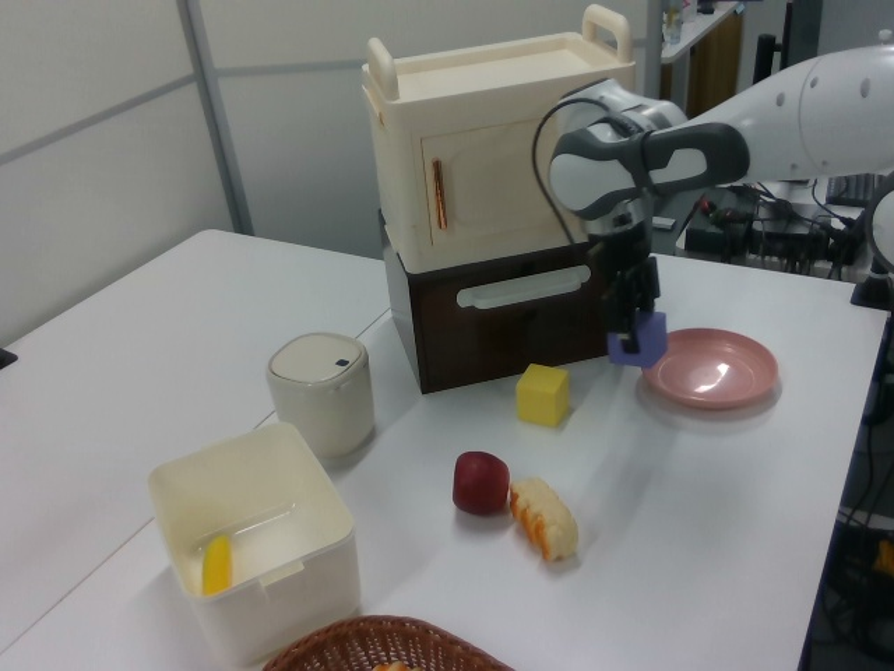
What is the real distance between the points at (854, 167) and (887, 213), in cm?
10.8
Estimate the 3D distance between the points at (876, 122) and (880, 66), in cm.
4.5
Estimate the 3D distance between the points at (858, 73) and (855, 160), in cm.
7.2
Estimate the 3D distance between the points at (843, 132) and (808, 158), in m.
0.05
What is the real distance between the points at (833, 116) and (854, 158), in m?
0.04
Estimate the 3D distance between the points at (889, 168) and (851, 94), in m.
0.07
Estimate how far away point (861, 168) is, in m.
0.74
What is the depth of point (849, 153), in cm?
72.6
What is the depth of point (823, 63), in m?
0.74
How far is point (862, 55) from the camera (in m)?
0.72
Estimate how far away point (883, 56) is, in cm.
69.7
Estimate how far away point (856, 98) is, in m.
0.70
